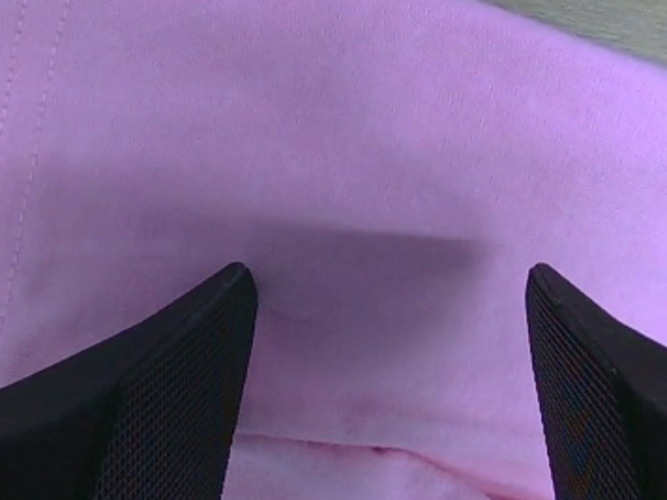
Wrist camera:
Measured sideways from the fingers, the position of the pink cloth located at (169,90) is 42 millimetres left.
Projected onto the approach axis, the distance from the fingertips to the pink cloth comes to 25 millimetres.
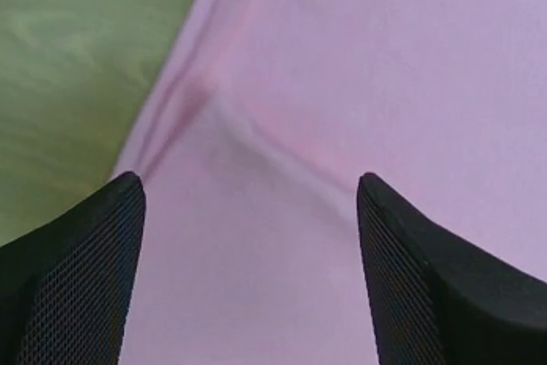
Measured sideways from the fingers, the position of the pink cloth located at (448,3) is 89 millimetres right.
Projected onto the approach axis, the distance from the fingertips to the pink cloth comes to 141 millimetres.
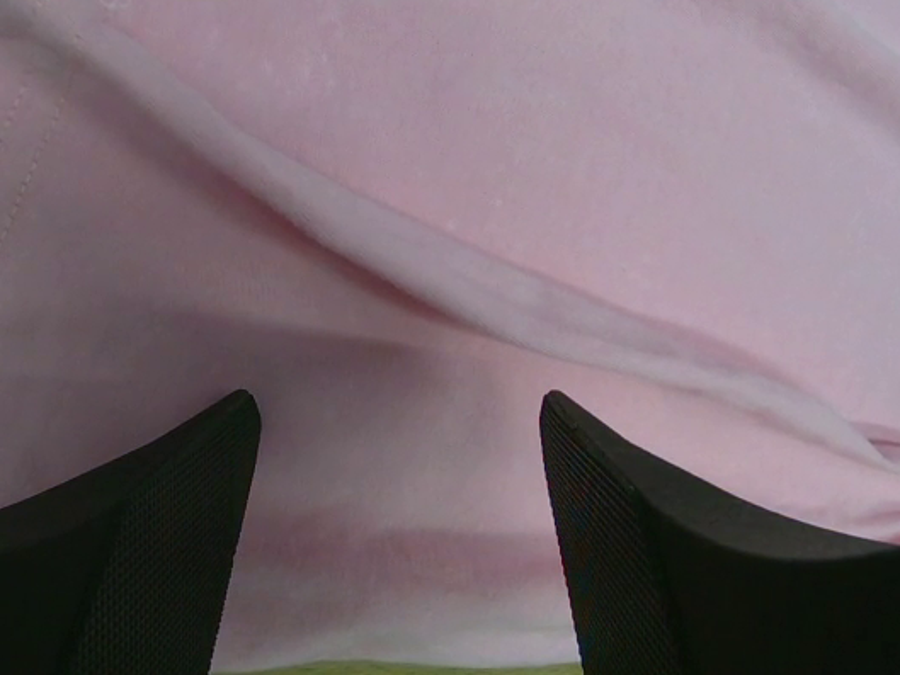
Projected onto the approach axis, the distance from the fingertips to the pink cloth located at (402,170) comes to 50 millimetres.
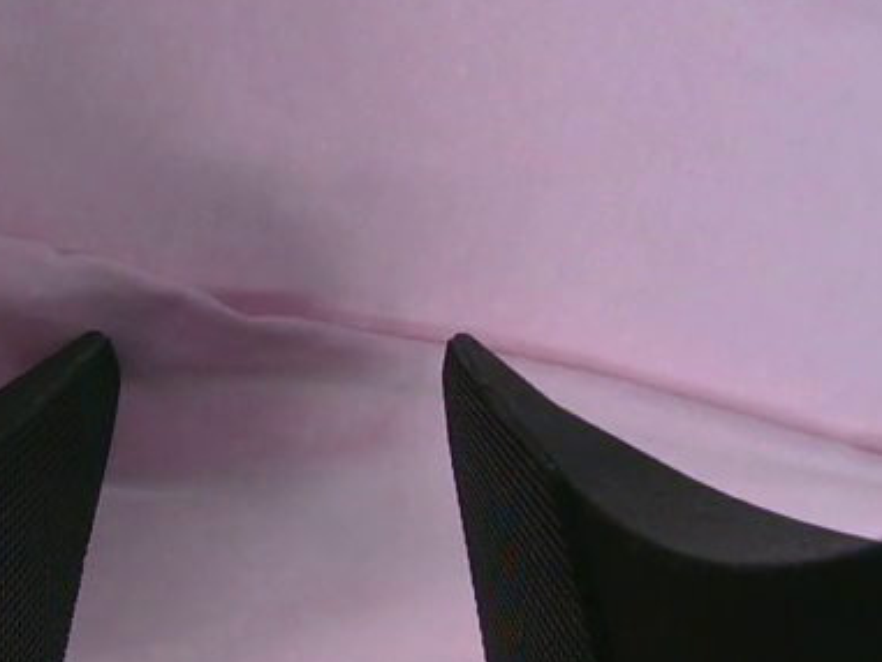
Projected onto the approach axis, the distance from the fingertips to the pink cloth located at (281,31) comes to 42 millimetres.
